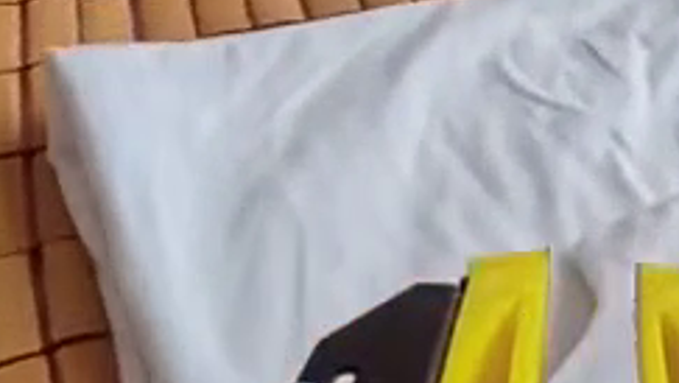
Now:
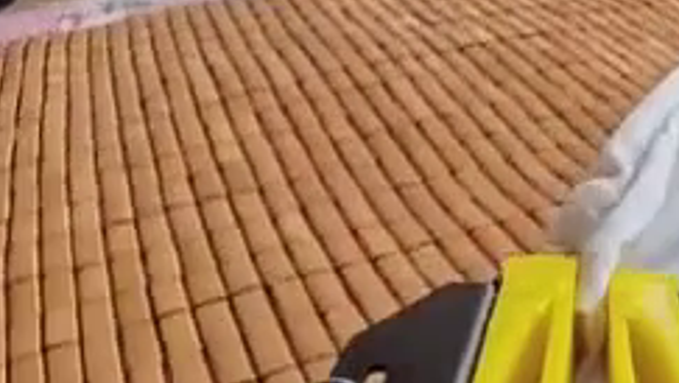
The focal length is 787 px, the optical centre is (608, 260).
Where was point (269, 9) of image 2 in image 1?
out of view
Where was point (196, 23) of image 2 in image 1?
out of view
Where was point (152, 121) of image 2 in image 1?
out of view
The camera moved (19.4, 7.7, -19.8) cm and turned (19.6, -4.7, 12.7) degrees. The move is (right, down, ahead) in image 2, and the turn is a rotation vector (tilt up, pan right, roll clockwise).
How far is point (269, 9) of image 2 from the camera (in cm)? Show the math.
In image 1: out of view, so can't triangulate
Depth: about 82.2 cm
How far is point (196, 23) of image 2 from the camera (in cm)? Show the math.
In image 1: out of view, so can't triangulate
Depth: about 78.4 cm
